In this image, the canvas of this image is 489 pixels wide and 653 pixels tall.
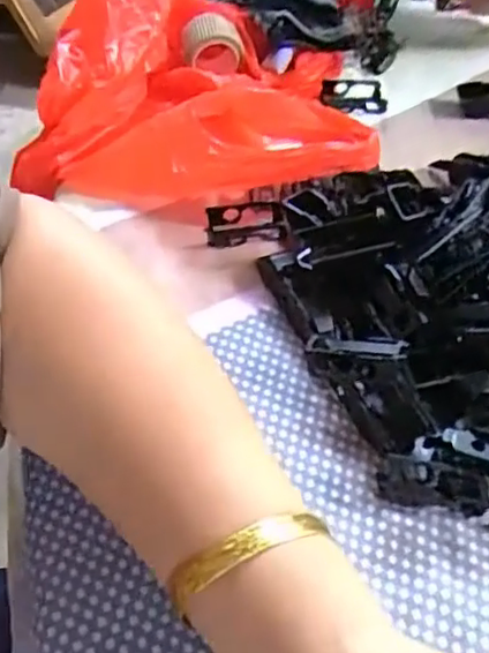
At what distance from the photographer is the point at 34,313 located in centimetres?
26.3

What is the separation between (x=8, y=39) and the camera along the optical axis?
6.603 ft

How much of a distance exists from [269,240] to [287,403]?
3.58 inches

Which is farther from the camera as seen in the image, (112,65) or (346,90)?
(346,90)

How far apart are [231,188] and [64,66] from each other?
134mm

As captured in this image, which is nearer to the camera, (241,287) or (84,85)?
(241,287)

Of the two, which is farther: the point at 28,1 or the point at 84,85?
the point at 28,1

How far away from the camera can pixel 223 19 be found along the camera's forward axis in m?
0.443

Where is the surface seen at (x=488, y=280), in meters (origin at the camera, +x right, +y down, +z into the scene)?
(0.105, -0.020, 0.322)

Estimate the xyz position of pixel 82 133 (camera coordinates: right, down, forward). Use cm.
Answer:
(-9.0, -10.7, 39.4)

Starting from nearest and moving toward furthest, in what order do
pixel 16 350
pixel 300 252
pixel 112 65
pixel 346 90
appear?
pixel 16 350 → pixel 300 252 → pixel 112 65 → pixel 346 90

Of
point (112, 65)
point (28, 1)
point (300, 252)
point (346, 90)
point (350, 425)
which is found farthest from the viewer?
point (28, 1)

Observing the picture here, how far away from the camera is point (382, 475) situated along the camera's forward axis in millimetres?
291

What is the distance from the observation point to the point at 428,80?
1.563 ft

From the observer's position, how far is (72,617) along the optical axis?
0.248 metres

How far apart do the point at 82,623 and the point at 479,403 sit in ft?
0.564

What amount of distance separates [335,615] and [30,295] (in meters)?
0.150

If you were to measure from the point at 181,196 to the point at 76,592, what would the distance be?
19.8cm

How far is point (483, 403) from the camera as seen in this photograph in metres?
0.297

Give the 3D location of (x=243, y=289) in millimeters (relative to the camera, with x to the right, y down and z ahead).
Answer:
(-1, -18, 341)

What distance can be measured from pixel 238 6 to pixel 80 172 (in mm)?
159

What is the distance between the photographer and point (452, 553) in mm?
275

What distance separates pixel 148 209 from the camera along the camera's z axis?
37.5 centimetres
